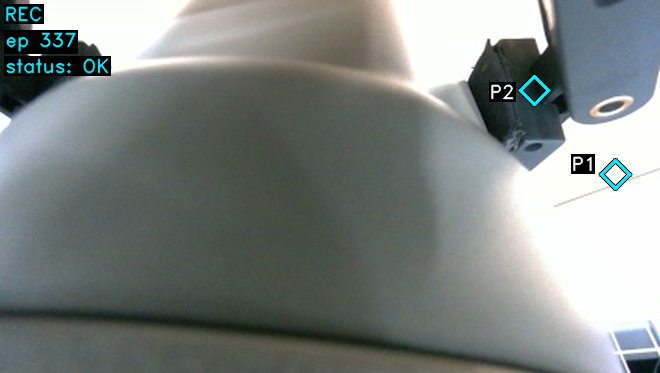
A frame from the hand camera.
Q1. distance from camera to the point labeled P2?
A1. Approximately 7.4 cm.

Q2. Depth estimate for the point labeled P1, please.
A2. Approximately 20.0 cm.

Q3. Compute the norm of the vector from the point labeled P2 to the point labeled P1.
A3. Approximately 17.9 cm.

